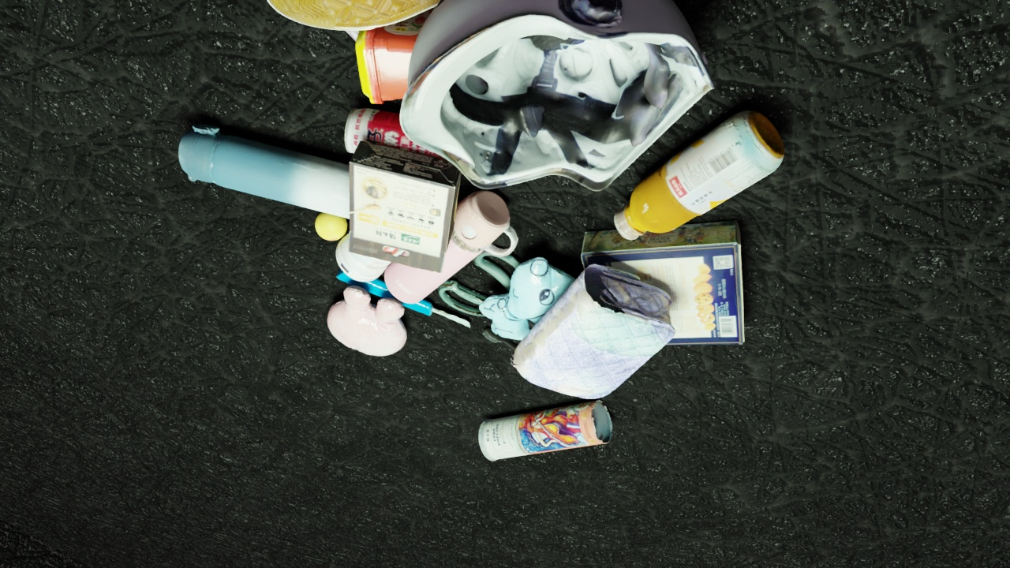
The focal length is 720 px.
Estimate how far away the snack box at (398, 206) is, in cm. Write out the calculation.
Opposite edges: (349, 181), (456, 205)
Physical size parallel to the image plane ~ 12.0 cm
Size in the image = sqrt((456 - 349)**2 + (205 - 181)**2) = 110 px
Distance from the camera = focal length * physical size / size in the image = 720 * 12.0 / 110 = 78.5 cm
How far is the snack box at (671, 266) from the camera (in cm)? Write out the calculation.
Opposite edges: (581, 262), (741, 262)
Physical size parallel to the image plane ~ 19.9 cm
Size in the image = 741 - 581 = 160 px
Distance from the camera = focal length * physical size / size in the image = 720 * 19.9 / 160 = 89.5 cm
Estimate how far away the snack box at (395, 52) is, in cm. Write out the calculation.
Opposite edges: (428, 11), (371, 103)
Physical size parallel to the image plane ~ 10.3 cm
Size in the image = sqrt((428 - 371)**2 + (103 - 11)**2) = 108 px
Distance from the camera = focal length * physical size / size in the image = 720 * 10.3 / 108 = 68.7 cm
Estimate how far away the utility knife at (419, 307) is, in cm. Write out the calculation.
Opposite edges: (339, 272), (470, 325)
Physical size parallel to the image plane ~ 20.2 cm
Size in the image = sqrt((470 - 339)**2 + (325 - 272)**2) = 141 px
Distance from the camera = focal length * physical size / size in the image = 720 * 20.2 / 141 = 103.1 cm
